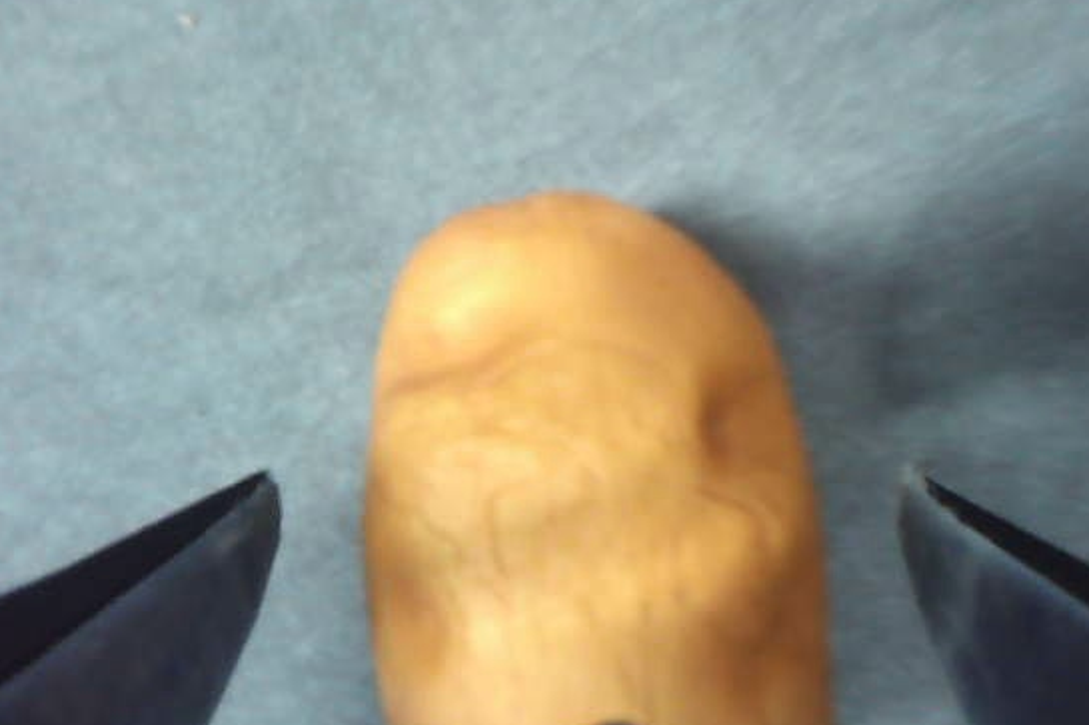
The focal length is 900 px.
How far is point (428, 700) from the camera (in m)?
0.09
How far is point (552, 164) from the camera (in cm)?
15.3
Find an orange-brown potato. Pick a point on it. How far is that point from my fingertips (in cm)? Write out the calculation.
Where the fingertips would meet: at (604, 494), depth ≈ 13.4 cm
Orange-brown potato: at (590, 484), depth ≈ 9.5 cm
Forward = object depth - fingertip depth = 9.5 - 13.4 = -3.9 cm
Right of the fingertips ≈ -0.1 cm
Down from the fingertips ≈ -0.9 cm
Total distance = √(forward² + right² + down²) = √((-3.9)² + (-0.1)² + (-0.9)²) = 4.0 cm
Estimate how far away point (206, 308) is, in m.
0.15
